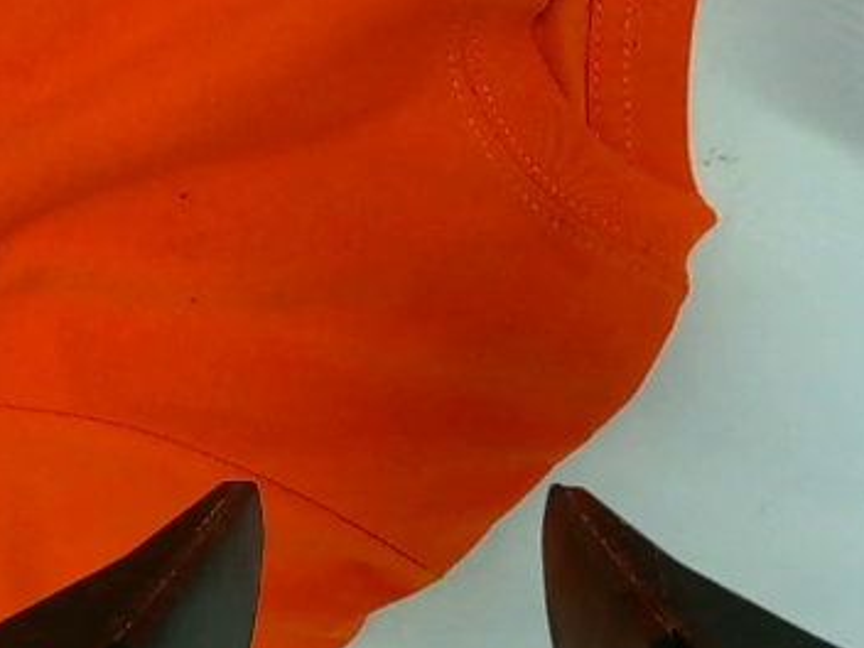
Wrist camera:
<question>Looking at the image, is the orange t-shirt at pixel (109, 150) situated on the gripper's left or right?</question>
<answer>Pretty sure it's left.</answer>
<question>How far must the end effector move forward until its tips are level with the orange t-shirt?</question>
<answer>Roughly 9.5 centimeters ahead of the tips.</answer>
